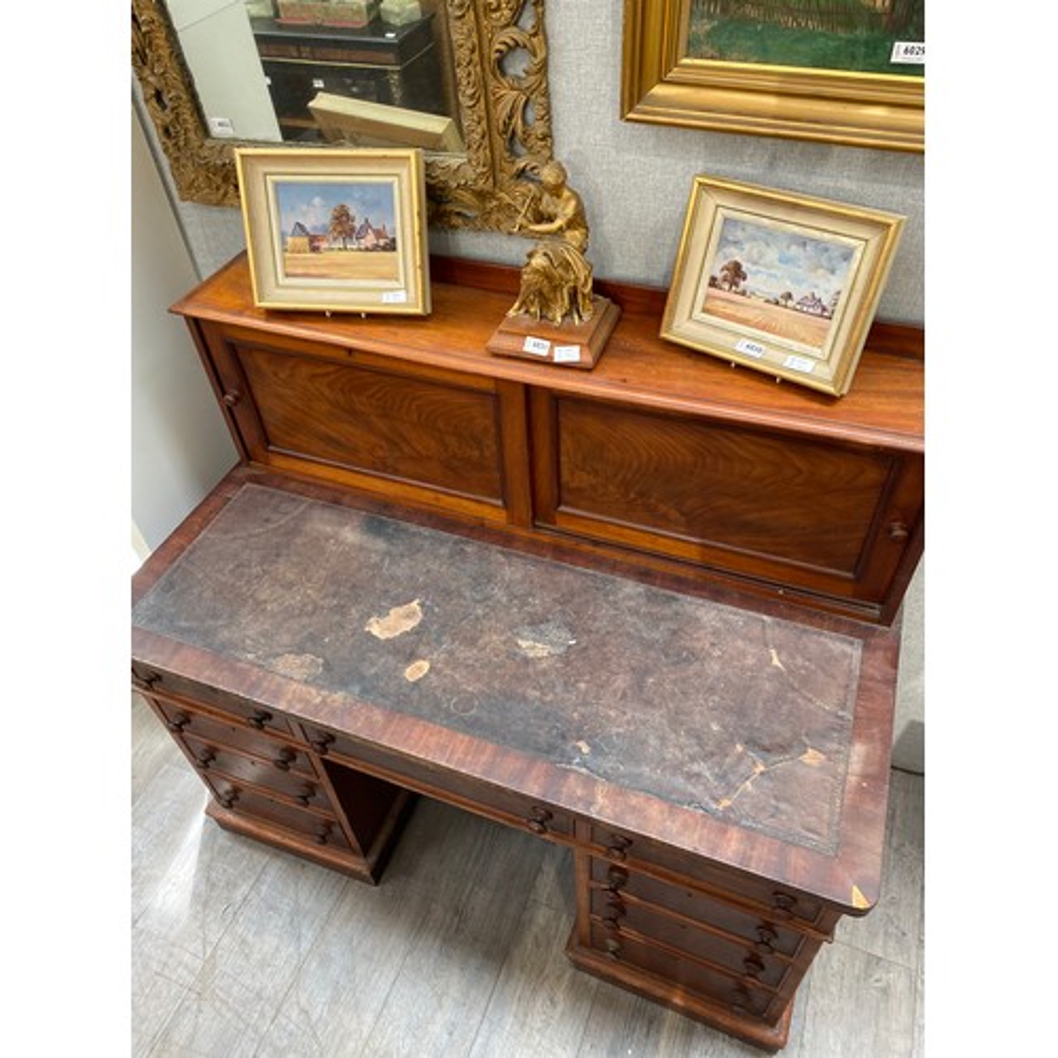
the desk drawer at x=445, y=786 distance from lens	75 in
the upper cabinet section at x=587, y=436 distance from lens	74 in
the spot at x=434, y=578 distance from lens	79 in
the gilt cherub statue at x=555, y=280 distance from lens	71 in
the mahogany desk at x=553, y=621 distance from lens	76 in
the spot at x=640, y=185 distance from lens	70 in
